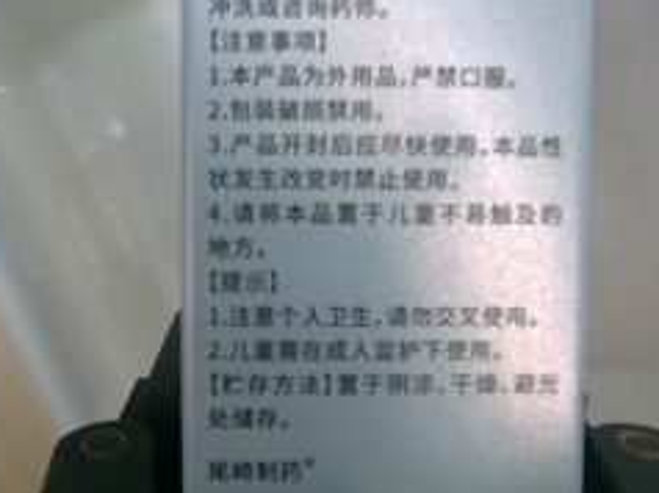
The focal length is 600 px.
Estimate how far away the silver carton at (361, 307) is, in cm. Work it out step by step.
True size ≈ 4.3 cm
Endpoints: (181, 307), (582, 307)
Size in pixels = 582 - 181 = 401 px
Distance = focal length * true size / size in pixels = 600 * 4.3 / 401 = 6.4 cm
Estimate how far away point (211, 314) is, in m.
0.06
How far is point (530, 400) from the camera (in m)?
0.07
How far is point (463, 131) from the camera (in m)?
0.06
